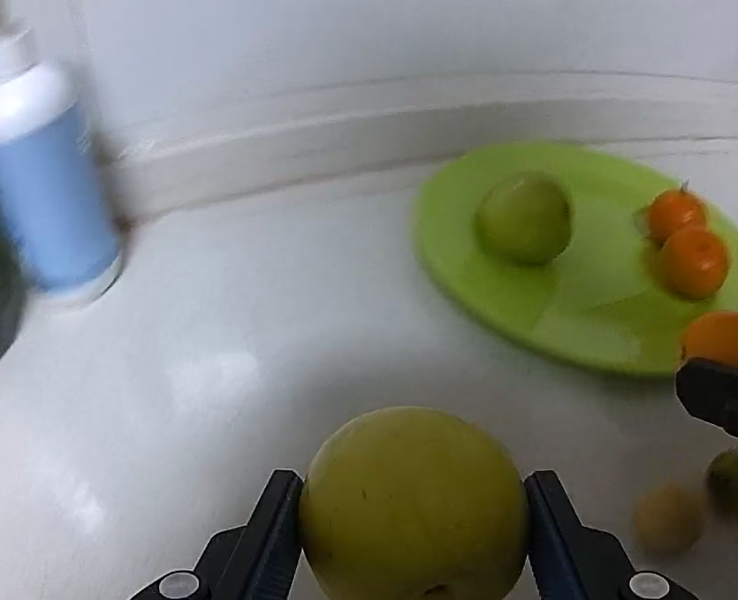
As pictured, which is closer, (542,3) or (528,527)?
(528,527)

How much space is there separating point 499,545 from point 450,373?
15.8 cm

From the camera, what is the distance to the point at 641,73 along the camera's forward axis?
426 mm

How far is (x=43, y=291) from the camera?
0.900ft

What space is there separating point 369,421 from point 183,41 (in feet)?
0.96

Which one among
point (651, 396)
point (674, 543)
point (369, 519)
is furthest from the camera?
point (651, 396)

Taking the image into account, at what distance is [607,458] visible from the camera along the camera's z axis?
21.0cm

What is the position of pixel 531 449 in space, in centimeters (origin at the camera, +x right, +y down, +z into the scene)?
(6.8, 6.3, 21.6)

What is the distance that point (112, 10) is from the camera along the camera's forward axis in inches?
10.64

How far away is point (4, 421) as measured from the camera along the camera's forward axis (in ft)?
0.74

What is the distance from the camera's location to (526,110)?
0.40 metres

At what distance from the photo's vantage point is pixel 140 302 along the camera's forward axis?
289mm

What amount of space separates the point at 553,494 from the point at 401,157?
0.33 metres

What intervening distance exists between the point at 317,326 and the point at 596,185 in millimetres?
230

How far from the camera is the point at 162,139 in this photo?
336mm

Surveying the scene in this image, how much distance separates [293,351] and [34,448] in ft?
0.45

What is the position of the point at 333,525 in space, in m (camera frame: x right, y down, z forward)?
(-0.007, 0.041, 0.095)

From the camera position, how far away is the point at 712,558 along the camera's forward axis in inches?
6.66

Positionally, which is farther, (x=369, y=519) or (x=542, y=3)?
(x=542, y=3)

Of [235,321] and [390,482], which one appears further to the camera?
[235,321]

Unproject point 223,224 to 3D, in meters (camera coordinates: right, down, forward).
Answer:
(-0.095, -0.049, 0.343)

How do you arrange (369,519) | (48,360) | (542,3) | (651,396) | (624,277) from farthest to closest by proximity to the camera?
(542,3) → (624,277) → (48,360) → (651,396) → (369,519)

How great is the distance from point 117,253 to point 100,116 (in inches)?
3.81
